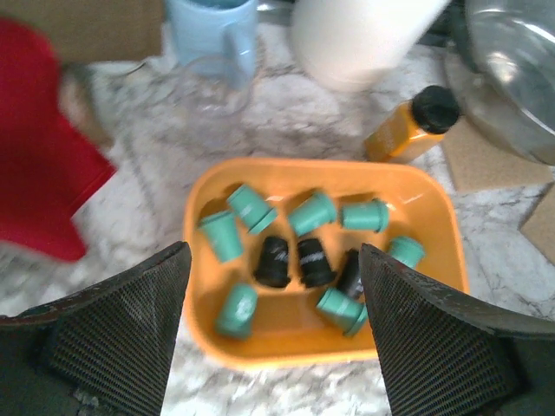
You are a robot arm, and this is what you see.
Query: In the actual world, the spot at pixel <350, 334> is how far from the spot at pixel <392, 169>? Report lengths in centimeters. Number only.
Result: 15.5
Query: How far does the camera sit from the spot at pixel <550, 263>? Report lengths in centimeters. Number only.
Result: 40.6
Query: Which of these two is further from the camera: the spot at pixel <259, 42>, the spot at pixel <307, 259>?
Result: spot at pixel <259, 42>
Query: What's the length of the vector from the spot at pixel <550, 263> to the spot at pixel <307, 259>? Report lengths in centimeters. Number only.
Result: 31.9
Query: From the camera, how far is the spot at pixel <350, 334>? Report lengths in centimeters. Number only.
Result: 30.2
